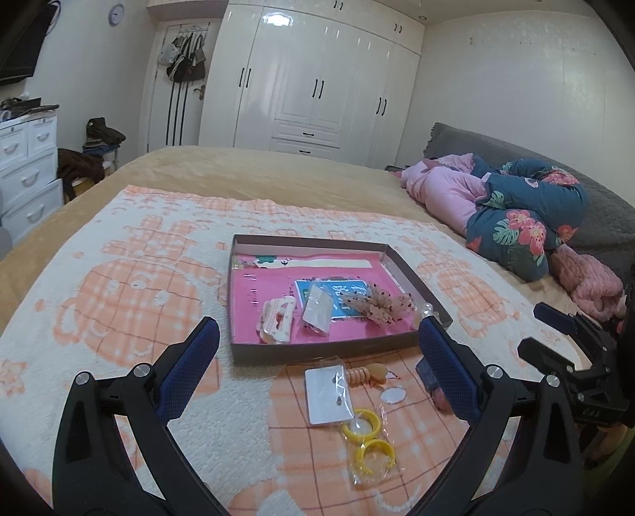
(1) Tell which is farther away: the spot at (395, 98) or the white card near (327, 395).
Solution: The spot at (395, 98), I'd say.
(2) how far the spot at (310, 214) from the white card near (327, 395)
In metres, please. No need to be exact.
Solution: approx 0.5 m
(3) Is the camera more than 0.36 m away from the spot at (343, 395)?
Solution: No.
(4) the spot at (407, 144) further from lens than the spot at (310, 214)
Solution: Yes.
